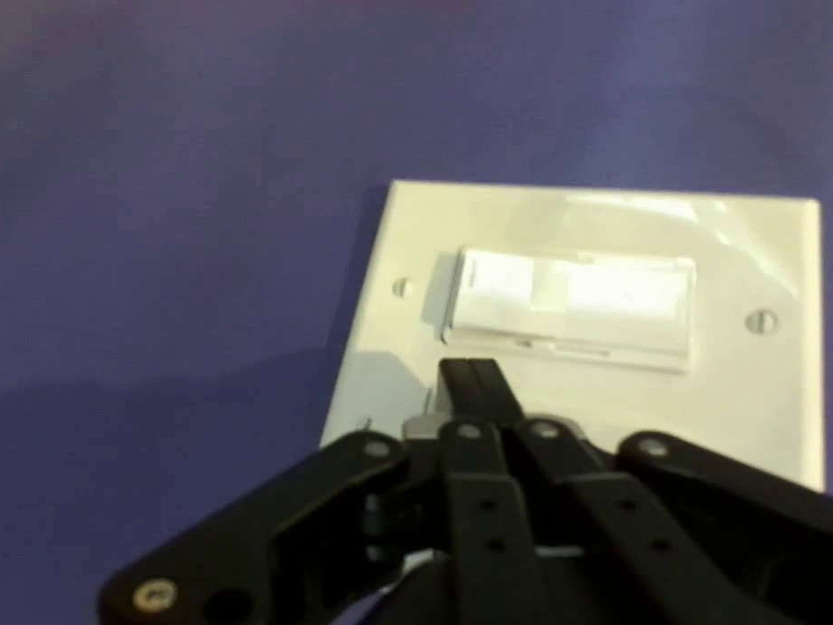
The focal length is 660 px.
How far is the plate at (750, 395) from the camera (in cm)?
17.8
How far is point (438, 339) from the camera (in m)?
0.195
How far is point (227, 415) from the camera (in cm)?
21.1
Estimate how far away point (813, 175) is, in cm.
20.0
